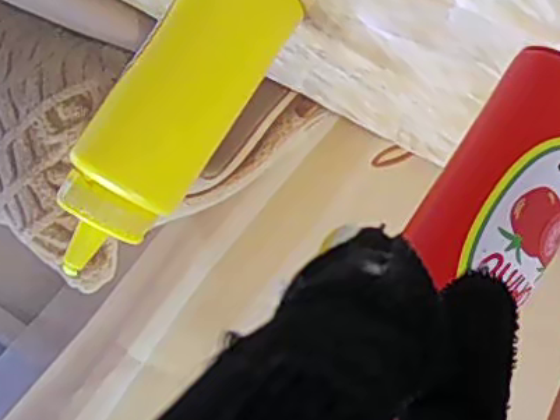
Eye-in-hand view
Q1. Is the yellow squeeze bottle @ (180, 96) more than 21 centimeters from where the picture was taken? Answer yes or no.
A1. yes

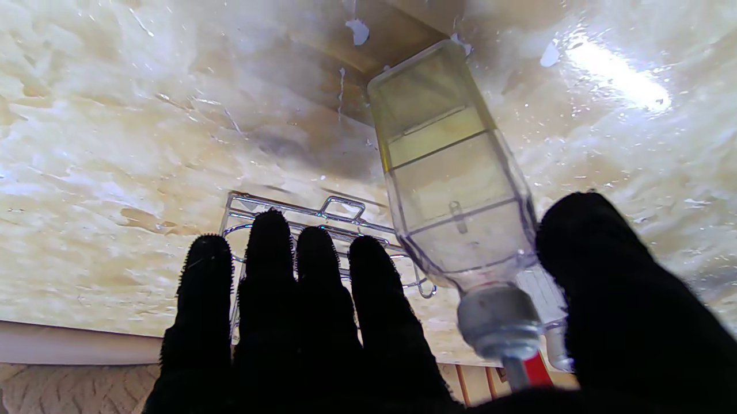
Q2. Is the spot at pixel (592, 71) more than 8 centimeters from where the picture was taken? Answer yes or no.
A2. yes

